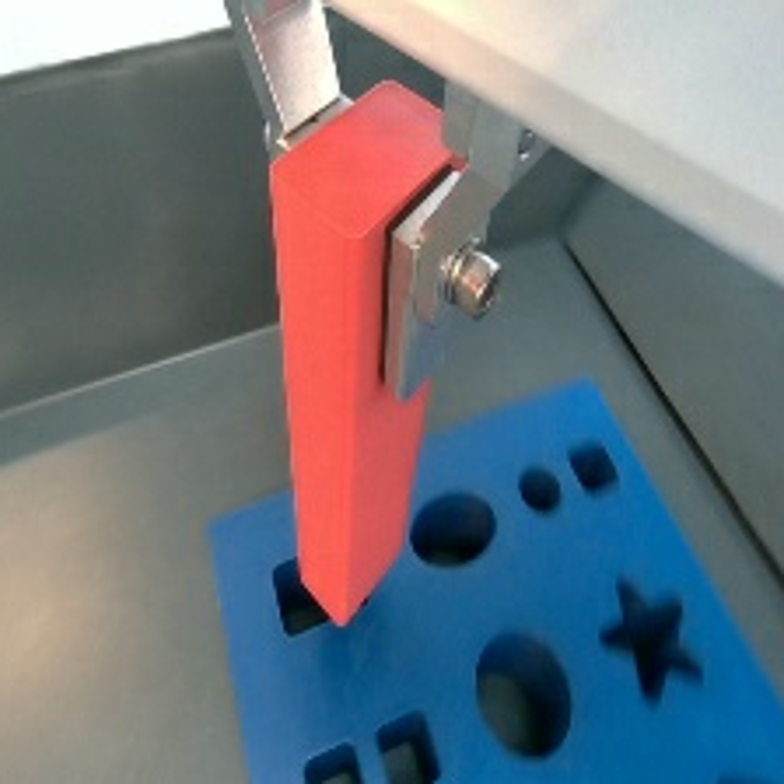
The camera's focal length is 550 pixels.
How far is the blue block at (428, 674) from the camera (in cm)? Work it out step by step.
True size ~ 23.2 cm
Edges: (241, 706), (734, 624)
Size in the image = sqrt((734 - 241)**2 + (706 - 624)**2) = 500 px
Distance = focal length * true size / size in the image = 550 * 23.2 / 500 = 25.5 cm
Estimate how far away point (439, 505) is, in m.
0.293
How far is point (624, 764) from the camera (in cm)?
22.9
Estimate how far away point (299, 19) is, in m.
0.112
